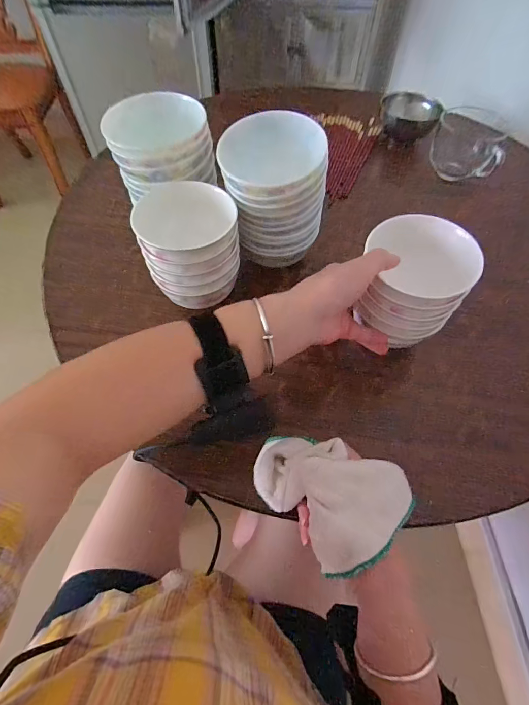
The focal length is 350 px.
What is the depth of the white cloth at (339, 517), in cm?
28.7
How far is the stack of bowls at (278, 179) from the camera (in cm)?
39.9
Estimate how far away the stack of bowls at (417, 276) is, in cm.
35.7
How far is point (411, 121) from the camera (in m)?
0.615
